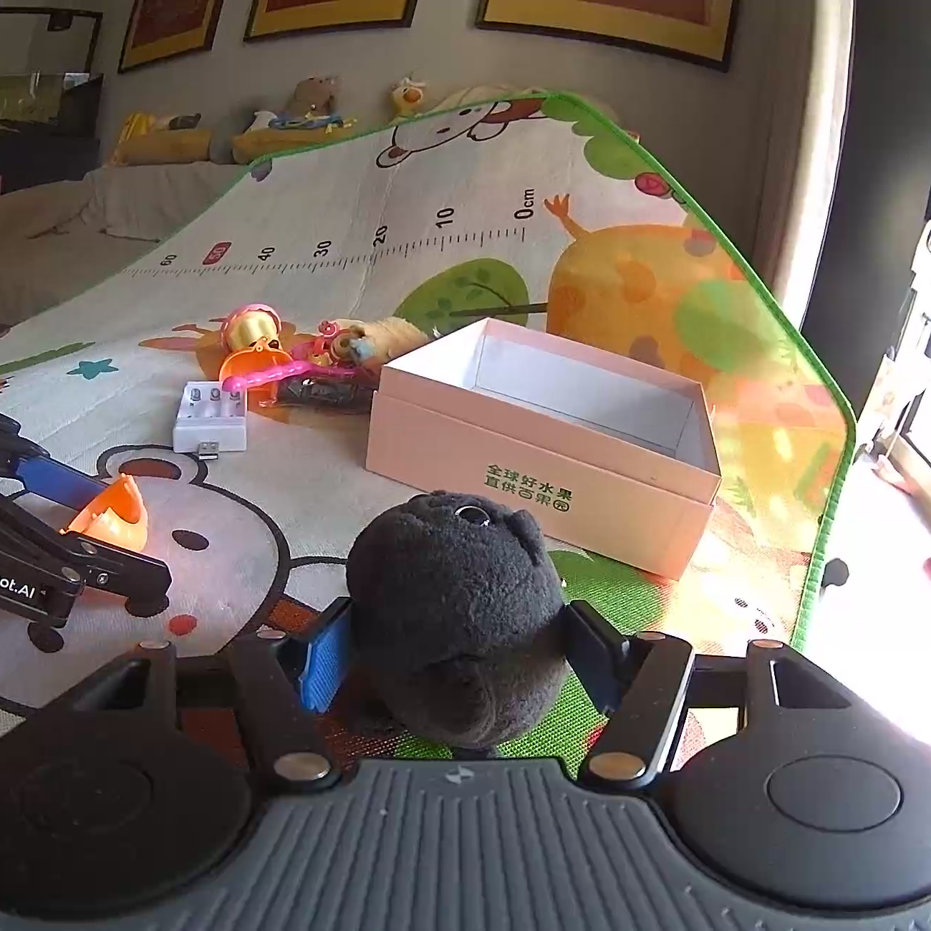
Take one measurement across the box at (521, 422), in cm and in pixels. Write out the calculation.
Real size ~ 19.2 cm
Edge pixels: (382, 373), (716, 492)
Apparent size = sqrt((716 - 382)**2 + (492 - 373)**2) = 355 px
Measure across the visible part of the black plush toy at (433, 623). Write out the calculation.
Real size ~ 5.1 cm
Edge pixels: (352, 630), (559, 613)
Apparent size = sqrt((559 - 352)**2 + (630 - 613)**2) = 208 px
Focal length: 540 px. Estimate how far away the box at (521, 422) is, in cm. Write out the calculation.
Depth = focal length * real size / apparent size = 540 * 19.2 / 355 = 29.2 cm
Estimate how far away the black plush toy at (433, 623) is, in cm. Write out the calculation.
Depth = focal length * real size / apparent size = 540 * 5.1 / 208 = 13.2 cm
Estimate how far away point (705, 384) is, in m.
0.476
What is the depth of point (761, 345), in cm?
46.8
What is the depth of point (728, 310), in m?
0.482
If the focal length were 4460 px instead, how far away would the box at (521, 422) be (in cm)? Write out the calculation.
Depth = focal length * real size / apparent size = 4460 * 19.2 / 355 = 241.2 cm
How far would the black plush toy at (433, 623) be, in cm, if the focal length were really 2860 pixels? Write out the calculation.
Depth = focal length * real size / apparent size = 2860 * 5.1 / 208 = 70.1 cm
